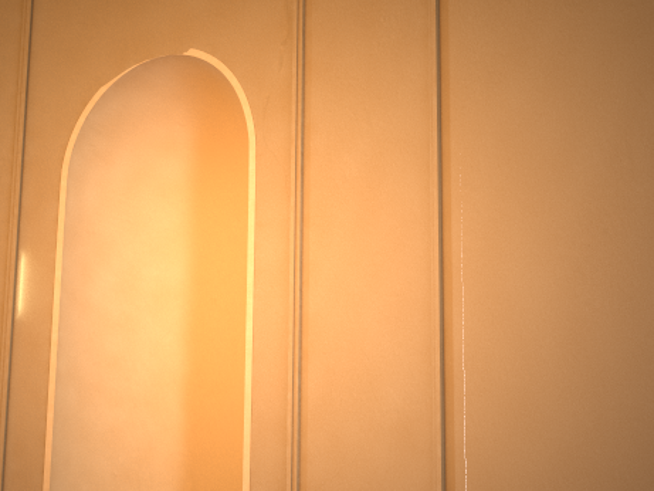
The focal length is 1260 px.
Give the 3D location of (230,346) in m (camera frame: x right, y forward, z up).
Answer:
(-0.41, 5.35, -0.43)

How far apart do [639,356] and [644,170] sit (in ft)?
1.68

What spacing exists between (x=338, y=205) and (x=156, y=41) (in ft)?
4.12

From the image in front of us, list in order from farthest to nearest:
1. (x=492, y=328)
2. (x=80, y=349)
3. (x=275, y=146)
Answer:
(x=80, y=349), (x=275, y=146), (x=492, y=328)

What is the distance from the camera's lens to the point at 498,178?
4.09 meters

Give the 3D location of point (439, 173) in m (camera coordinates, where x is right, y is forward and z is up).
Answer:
(0.38, 4.30, 0.24)

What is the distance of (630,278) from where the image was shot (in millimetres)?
3528

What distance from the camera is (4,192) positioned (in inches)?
213

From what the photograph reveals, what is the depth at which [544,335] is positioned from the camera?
12.5 ft

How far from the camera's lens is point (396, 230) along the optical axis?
174 inches

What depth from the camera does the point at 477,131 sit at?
4208mm

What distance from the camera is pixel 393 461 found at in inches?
167

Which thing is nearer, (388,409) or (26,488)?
(388,409)

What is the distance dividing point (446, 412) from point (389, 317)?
1.42 feet

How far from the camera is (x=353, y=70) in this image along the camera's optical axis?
4716 mm

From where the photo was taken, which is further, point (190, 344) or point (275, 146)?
point (190, 344)

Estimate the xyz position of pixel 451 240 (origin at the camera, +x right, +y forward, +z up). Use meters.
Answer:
(0.41, 4.22, 0.02)

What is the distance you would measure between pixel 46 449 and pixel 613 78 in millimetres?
2733

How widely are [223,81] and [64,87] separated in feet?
2.36

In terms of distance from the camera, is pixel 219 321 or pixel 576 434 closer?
pixel 576 434

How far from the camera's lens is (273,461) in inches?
181

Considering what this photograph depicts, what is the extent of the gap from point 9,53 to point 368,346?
229cm

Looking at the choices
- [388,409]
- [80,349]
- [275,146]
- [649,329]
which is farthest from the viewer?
[80,349]
